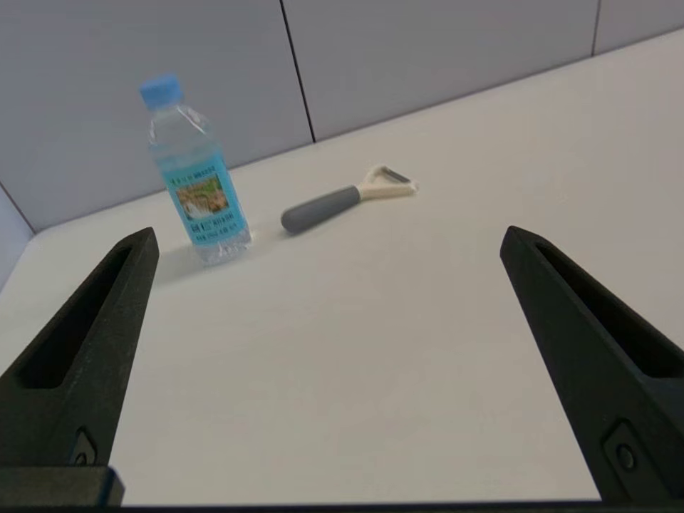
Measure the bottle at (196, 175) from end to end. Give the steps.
Actual size ≈ 17.5 cm
Edges: (153, 79), (234, 256)
Apparent size = √((234 - 153)² + (256 - 79)²) = 195 px
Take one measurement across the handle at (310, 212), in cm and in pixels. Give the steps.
Actual size ≈ 8.6 cm
Edges: (283, 225), (358, 192)
Apparent size = √((358 - 283)² + (225 - 192)²) = 82 px
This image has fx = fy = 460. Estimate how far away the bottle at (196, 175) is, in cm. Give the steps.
Distance from the camera = focal length × actual size / apparent size = 460 × 17.5 / 195 = 41.3 cm
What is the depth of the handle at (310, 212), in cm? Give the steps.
Distance from the camera = focal length × actual size / apparent size = 460 × 8.6 / 82 = 48.2 cm
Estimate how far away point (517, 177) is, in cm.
44.9
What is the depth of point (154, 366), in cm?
36.7
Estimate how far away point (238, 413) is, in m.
0.311
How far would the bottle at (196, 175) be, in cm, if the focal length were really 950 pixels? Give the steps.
Distance from the camera = focal length × actual size / apparent size = 950 × 17.5 / 195 = 85.3 cm
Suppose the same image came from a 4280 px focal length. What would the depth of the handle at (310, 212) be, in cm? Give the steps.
Distance from the camera = focal length × actual size / apparent size = 4280 × 8.6 / 82 = 448.9 cm
